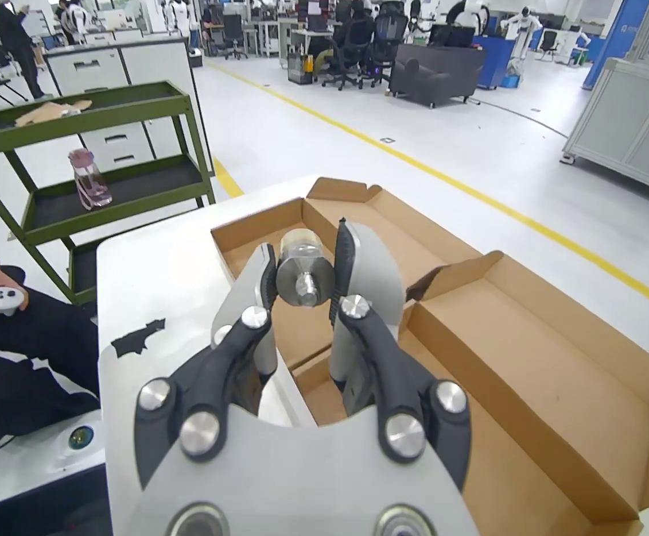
Relative to the camera, the surface at (x=330, y=34) sits at a depth of 3.31 meters.
Between the surface at (x=414, y=19) and the surface at (x=376, y=330), the one lying at greater depth is the surface at (x=414, y=19).
From the viewpoint of this photo, the surface at (x=413, y=35) is 3.24 meters away.
From the viewpoint of this photo, the surface at (x=28, y=247) is 0.81 meters away.
Between the surface at (x=295, y=349) and the surface at (x=302, y=180), the lens is nearest to the surface at (x=295, y=349).
The vector from the surface at (x=302, y=180) to the surface at (x=414, y=19) has a length of 4.09 meters.
